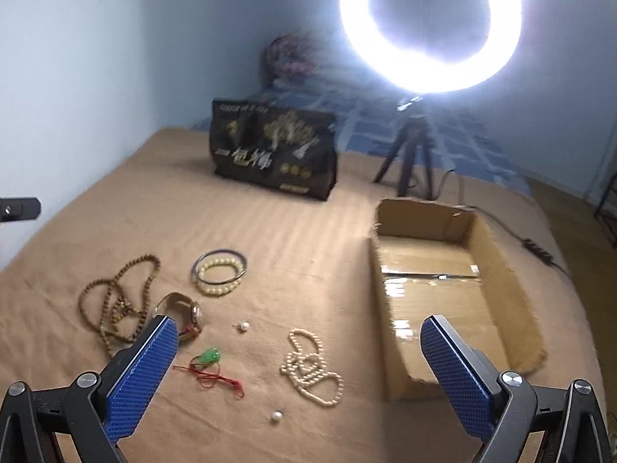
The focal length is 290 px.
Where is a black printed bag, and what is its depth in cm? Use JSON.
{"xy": [275, 150], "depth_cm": 46.9}
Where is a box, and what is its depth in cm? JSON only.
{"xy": [444, 292], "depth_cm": 32.9}
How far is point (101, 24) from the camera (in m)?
0.376
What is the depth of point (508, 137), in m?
1.339
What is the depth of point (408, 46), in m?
0.332
